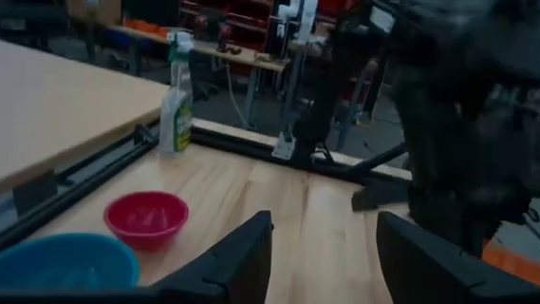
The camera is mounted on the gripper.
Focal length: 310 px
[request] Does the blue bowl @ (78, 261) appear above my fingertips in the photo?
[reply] no
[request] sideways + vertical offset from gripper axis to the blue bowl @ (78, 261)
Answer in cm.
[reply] 29.5 cm left; 18.0 cm down
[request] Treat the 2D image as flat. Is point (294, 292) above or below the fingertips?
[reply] below
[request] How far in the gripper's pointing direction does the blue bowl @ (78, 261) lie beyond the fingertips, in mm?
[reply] 226 mm
